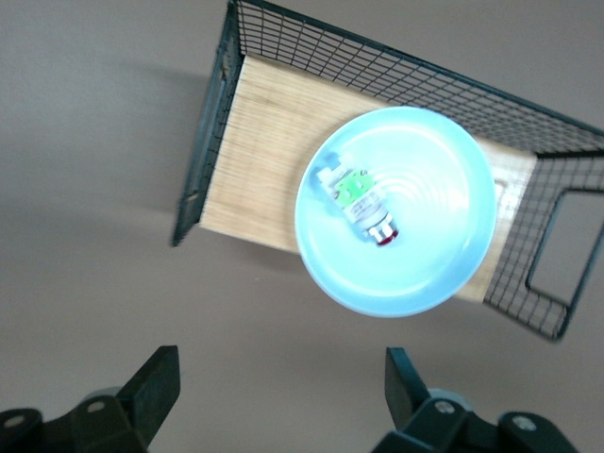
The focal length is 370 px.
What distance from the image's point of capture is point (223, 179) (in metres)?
0.32

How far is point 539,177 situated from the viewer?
35.6 cm

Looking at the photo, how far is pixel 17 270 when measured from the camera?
0.46 meters

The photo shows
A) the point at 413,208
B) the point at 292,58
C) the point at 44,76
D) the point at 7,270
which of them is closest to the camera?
the point at 292,58

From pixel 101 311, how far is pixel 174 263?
0.12 m

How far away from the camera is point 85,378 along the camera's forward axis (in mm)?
493

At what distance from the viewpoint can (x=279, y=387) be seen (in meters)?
0.53

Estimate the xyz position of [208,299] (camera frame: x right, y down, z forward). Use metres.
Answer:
(-0.131, 0.093, 0.495)

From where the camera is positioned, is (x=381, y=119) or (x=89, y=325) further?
(x=89, y=325)

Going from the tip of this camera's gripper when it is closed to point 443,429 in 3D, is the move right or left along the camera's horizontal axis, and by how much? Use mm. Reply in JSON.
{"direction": "right", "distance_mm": 47}

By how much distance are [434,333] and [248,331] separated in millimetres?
276

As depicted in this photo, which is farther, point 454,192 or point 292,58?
point 454,192

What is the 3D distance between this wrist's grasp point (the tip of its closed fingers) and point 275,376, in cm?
39.3

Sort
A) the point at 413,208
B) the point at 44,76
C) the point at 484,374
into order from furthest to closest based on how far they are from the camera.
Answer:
the point at 484,374 > the point at 44,76 > the point at 413,208

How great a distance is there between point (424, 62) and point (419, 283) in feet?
0.66

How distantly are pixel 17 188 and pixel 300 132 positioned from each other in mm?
369

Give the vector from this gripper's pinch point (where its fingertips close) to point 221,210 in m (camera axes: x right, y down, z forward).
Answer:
(-0.063, -0.079, 0.155)

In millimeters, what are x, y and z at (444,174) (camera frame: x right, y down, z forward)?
(129, -52, 335)

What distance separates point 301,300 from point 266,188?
0.23m

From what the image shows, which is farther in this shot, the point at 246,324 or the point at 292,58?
the point at 246,324

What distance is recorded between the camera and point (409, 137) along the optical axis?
323 mm

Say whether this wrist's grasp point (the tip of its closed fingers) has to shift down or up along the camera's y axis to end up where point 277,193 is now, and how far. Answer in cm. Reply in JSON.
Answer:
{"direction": "up", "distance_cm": 9.5}

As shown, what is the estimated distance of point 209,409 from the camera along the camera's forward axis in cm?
52.4

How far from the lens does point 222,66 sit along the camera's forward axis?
0.747ft

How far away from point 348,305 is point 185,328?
10.73 inches

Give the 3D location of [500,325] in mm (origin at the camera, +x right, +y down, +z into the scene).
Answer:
(301, 146, 559)

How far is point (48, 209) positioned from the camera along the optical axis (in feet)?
1.47
